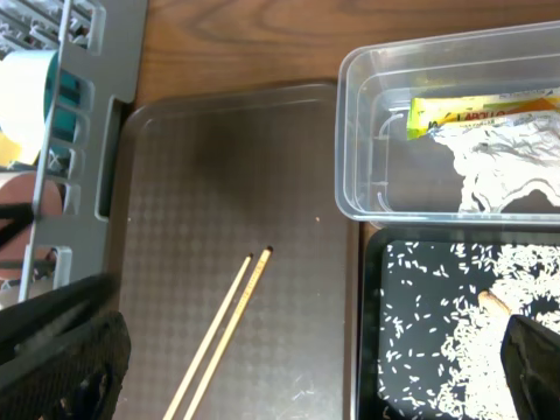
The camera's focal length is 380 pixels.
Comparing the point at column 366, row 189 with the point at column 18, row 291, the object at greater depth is the point at column 18, row 291.
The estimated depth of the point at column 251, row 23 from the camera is 45 centimetres.
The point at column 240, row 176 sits 42 centimetres from the camera.
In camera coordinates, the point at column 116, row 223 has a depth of 47 centimetres.
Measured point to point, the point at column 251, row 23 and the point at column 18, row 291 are 38 centimetres apart.
